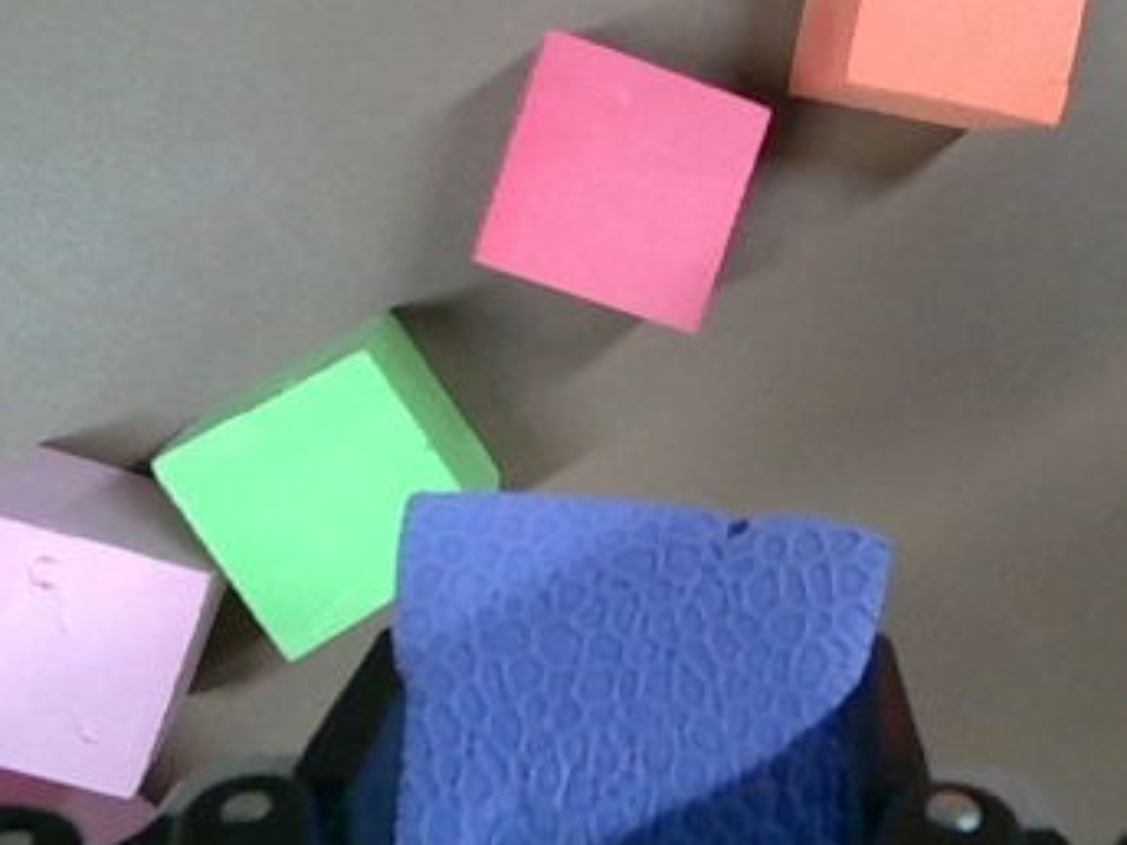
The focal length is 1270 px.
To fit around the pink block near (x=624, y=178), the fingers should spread 58 mm.
